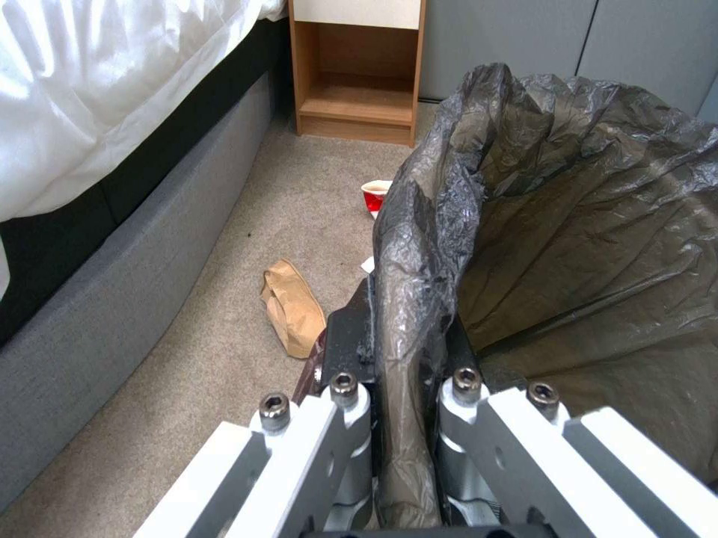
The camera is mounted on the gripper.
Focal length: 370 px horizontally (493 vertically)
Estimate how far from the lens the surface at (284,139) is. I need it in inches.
48.3 in

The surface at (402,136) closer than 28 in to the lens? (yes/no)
no

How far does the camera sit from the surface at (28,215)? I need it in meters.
0.446 m

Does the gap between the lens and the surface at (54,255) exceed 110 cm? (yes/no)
no

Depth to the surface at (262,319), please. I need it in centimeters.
77.1 cm

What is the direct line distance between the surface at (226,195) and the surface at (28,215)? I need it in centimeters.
51.2 cm

